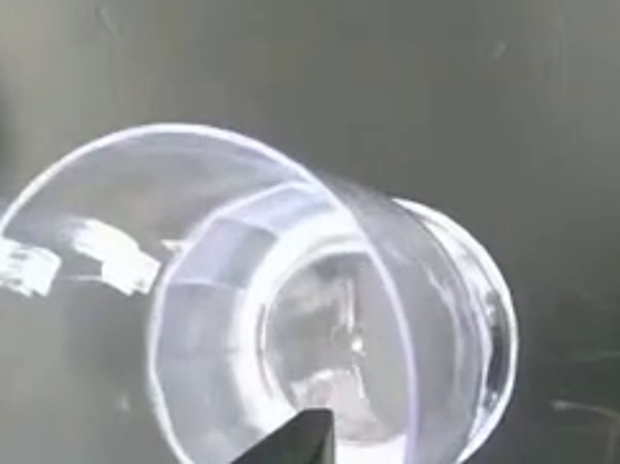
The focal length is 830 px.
Input: Compare the depth of the point at (389, 350) and the point at (16, 131). Which is farther?
Output: Looks like the point at (16, 131).
Input: Tell me how far it is between the point at (547, 136) and the point at (389, 350). Report lengths in centimeters.
Output: About 5.6 cm.
Input: how far is it the point at (16, 131) to the point at (526, 424)
Report lengths in centimeters.
Output: About 15.5 cm.
Input: how far apart the point at (422, 169) and the point at (491, 8)
Report lengths in centimeters.
Output: Roughly 3.7 cm.
